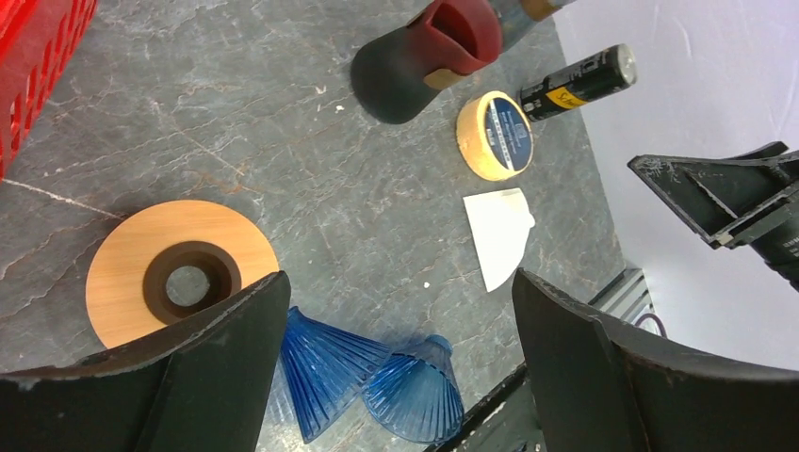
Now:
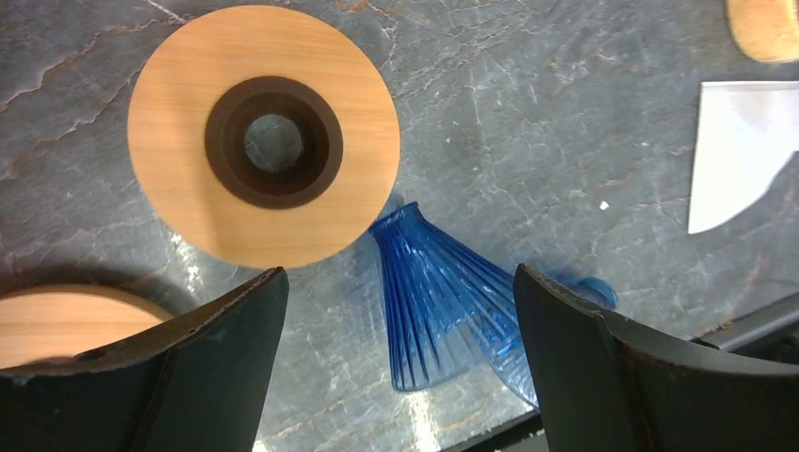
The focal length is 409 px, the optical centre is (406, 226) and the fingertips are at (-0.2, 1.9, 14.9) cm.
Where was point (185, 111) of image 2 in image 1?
[127, 274]
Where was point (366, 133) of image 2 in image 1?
[255, 266]
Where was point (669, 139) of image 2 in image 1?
[455, 234]
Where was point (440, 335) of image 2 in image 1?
[338, 396]
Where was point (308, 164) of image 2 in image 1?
[216, 294]
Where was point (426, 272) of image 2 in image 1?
[316, 353]
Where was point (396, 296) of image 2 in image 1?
[296, 375]
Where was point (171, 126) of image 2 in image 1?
[118, 286]
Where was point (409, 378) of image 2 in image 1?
[320, 432]
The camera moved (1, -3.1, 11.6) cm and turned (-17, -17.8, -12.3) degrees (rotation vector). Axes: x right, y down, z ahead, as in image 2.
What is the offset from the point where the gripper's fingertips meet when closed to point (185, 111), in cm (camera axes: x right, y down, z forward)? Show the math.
Same point in image 1: (127, 274)
Lens distortion: small
Without the rotation = (127, 274) rotated by (17, 17.8, 12.3) degrees = (289, 112)
Parallax in x = 289 - 185 = 104 px
Pixels from centre = 289 - 406 = -117 px
Depth = (focal length * move right - pixels from centre * move ahead) / parallax = (409 * 1 - (-117) * 11.6) / 104 = (409 - (-1357.2)) / 104 = 1766.2 / 104 = 17.0 cm
Right of the camera: about -9.3 cm
Down from the camera: about -4.9 cm
Offset = (right, down, depth) - fingertips = (-9.3, -4.9, 17.0) - (-0.2, 1.9, 14.9) = (-9.1, -6.8, 2.1) cm
Between the fingers? no
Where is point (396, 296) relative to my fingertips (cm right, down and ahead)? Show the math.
Same point in image 1: (296, 375)
Lens distortion: small
Without the rotation = (296, 375) rotated by (17, 17.8, 12.3) degrees = (414, 233)
Parallax in y = 233 - 296 = -63 px
Pixels from centre = 233 - 226 = 7 px
Depth = (focal length * move down - pixels from centre * move ahead) / parallax = (409 * (-3.1) - 7 * 11.6) / (-63) = (-1267.9 - 81.2) / (-63) = -1349.1 / (-63) = 21.4 cm
Right of the camera = (x - centre x) * depth / focal length = (396 - 406) * 21.4 / 409 = -0.5 cm
Down from the camera = (y - centre y) * depth / focal length = (296 - 226) * 21.4 / 409 = 3.7 cm
Offset = (right, down, depth) - fingertips = (-0.5, 3.7, 21.4) - (-0.2, 1.9, 14.9) = (-0.3, 1.8, 6.5) cm
Between the fingers? no
